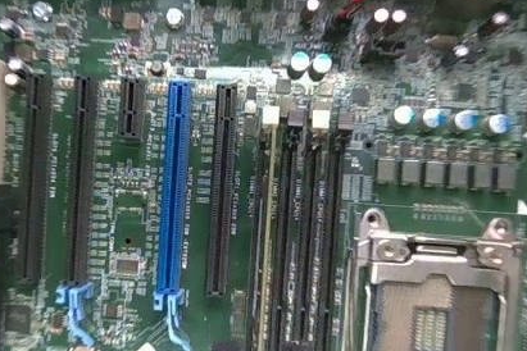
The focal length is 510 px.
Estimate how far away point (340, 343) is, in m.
0.22
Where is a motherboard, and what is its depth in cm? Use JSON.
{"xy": [254, 171], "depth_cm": 22.3}
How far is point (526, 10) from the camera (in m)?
0.22
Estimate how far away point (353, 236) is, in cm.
22.2
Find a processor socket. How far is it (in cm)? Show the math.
Location: (440, 293)
Endpoints: (351, 307), (516, 318)
Span in the image = √((516 - 351)² + (318 - 307)²) = 165 px
Real span ≈ 7.3 cm
Depth = focal length × real span / span in the image = 510 × 7.3 / 165 = 22.6 cm
